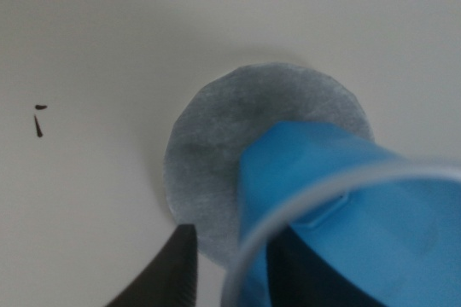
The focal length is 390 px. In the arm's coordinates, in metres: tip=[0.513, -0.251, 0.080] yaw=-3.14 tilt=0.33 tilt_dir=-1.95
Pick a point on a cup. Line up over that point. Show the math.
Cup: pixel (360, 205)
Spot straight below the gripper: (224, 218)
Offset right in the image ≈ 0.056 m
Offset up in the image ≈ 0.003 m
Image right, in the arm's axes = (cos(yaw), sin(yaw)) = (cos(-3.14), sin(-3.14)) = (-1.000, -0.002)
Image up, in the arm's axes = (-sin(yaw), cos(yaw)) = (0.002, -1.000)
Move = offset right × image right + offset up × image up = 0.056 × (-1.000, -0.002) + 0.003 × (0.002, -1.000) = (-0.056, -0.003) m
Target = tip + move = (0.513, -0.251) + (-0.056, -0.003) = (0.457, -0.254) m
Distance to move = √((-0.056)² + (-0.003)²) = 0.056 m
Already lined up (within 0.02 m)? 0.056 ≥ 0.02, so no
